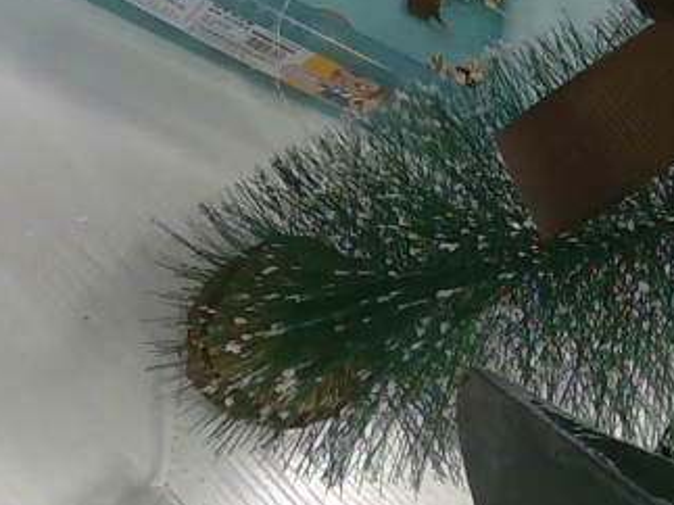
(1) Please give distance of the surface at (322, 328) from the surface at (332, 263). Give it in inches. Return JSON.
Solution: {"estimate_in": 0.8}
(2) I'm trying to figure out if the surface at (478, 483) or the surface at (332, 263) is closer to the camera. Which? Return JSON.
Solution: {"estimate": "surface at (478, 483)"}
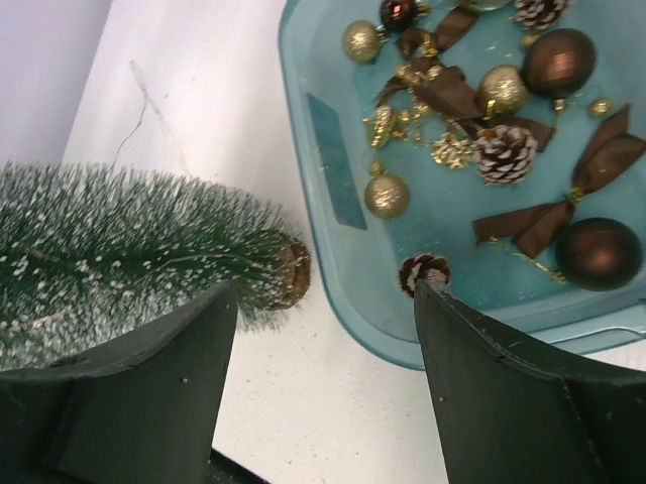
(3) Please give distance of the surface at (170, 358) from the surface at (324, 404). Give it in inches. Return JSON.
Solution: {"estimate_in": 11.5}
(4) I'm trying to figure out if the surface at (97, 337) or the surface at (270, 119) is closer to the camera. Which? Return JSON.
Solution: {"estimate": "surface at (97, 337)"}
